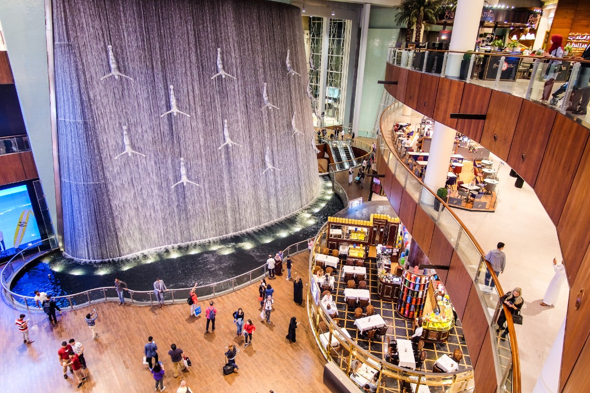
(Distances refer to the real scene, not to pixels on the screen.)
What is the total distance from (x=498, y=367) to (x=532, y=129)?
13.4 ft

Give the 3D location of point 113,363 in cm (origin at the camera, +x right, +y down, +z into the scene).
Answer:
(-492, 451, 1020)

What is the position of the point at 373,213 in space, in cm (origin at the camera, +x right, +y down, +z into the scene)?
(374, 80, 1762)

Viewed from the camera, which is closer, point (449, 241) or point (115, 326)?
point (449, 241)

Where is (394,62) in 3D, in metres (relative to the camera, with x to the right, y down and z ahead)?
(3.88, -5.22, 14.53)

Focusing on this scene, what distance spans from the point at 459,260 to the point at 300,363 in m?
5.37

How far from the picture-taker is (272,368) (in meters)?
10.2

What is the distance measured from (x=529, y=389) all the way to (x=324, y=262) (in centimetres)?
971

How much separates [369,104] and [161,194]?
72.6ft

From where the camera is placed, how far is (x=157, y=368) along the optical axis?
909 centimetres

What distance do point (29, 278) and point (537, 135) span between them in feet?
54.0

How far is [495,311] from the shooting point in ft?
20.0

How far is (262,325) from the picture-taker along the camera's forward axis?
38.8 feet

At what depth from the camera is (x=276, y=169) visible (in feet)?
59.8

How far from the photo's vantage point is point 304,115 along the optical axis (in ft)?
64.6

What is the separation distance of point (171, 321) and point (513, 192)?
12.1 m

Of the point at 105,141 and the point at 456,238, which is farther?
the point at 105,141

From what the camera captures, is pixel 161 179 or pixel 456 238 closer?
pixel 456 238

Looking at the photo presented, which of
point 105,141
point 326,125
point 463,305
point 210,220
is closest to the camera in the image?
point 463,305

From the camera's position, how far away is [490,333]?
611 cm

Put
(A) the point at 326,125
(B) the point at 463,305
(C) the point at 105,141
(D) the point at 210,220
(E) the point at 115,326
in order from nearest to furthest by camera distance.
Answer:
(B) the point at 463,305 → (E) the point at 115,326 → (C) the point at 105,141 → (D) the point at 210,220 → (A) the point at 326,125

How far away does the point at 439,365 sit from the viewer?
10020mm

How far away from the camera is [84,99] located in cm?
1355
